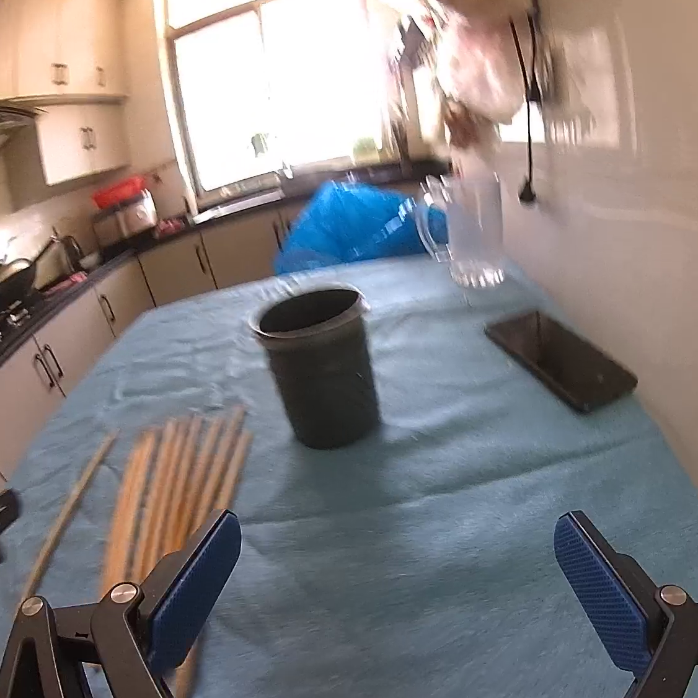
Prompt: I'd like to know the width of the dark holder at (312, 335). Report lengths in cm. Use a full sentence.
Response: Measured across, the dark holder at (312, 335) comes to 6.8cm.

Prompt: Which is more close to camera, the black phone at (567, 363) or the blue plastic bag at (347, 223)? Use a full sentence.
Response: From the camera's viewpoint, the closer of the black phone at (567, 363) and the blue plastic bag at (347, 223) is the black phone.

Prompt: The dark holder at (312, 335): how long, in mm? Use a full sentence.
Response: Measured along its longest side, the dark holder at (312, 335) is about 122mm.

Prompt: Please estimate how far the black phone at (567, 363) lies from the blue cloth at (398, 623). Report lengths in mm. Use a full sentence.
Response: Measured in 3D, the distance from the black phone at (567, 363) to the blue cloth at (398, 623) is 263mm.

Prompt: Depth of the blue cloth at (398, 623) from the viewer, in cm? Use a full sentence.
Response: From the viewpoint of this photo, the blue cloth at (398, 623) is 17.4cm away.

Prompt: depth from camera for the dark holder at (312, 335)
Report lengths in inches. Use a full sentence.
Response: In this image, the depth of the dark holder at (312, 335) is roughly 8.9in.

